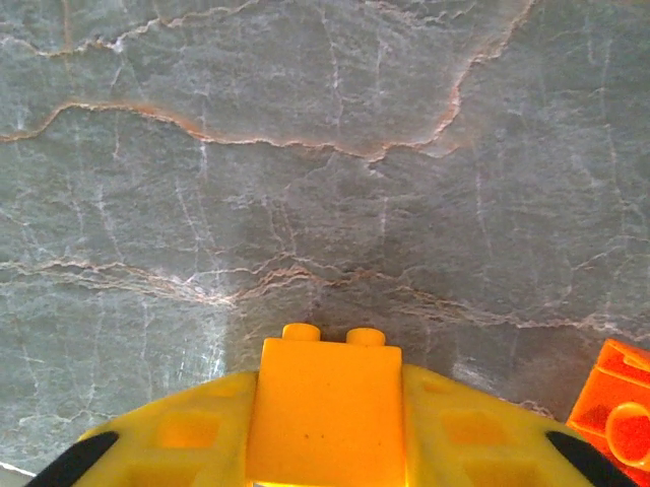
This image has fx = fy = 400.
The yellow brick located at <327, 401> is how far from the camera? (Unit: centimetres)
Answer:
8.5 centimetres
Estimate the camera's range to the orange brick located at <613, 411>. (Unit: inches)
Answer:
3.9 inches
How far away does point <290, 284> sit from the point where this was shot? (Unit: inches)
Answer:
4.0 inches
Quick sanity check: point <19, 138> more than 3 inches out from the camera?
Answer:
yes
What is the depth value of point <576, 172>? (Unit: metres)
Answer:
0.093 metres
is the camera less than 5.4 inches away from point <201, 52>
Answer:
yes
